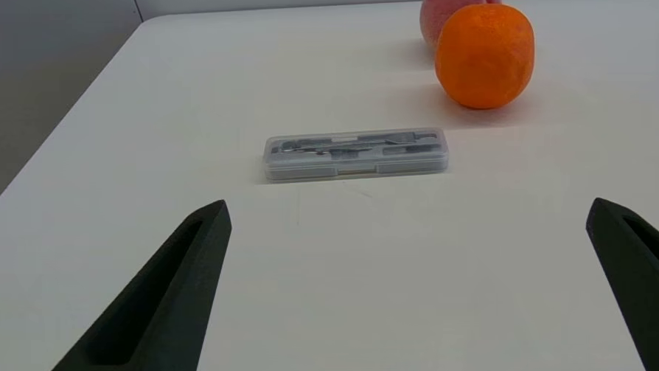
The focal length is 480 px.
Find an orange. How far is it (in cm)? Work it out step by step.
Location: (485, 57)
Endpoints: (484, 4), (484, 108)
Span in the image = 108 - 4 = 104 px
Physical span ≈ 7.5 cm
Depth = focal length × physical span / span in the image = 480 × 7.5 / 104 = 34.6 cm
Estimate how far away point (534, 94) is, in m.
0.401
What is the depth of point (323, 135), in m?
0.341
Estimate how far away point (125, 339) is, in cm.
8.1
